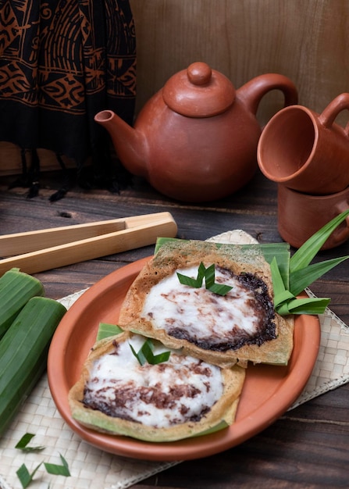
the spot at <117, 86> depth (from camera) (inches) = 44.9
the serabi pancake at <153, 393> vs the teapot spout at <126, 142> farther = teapot spout
the teapot lid observed depth (inches) = 42.2
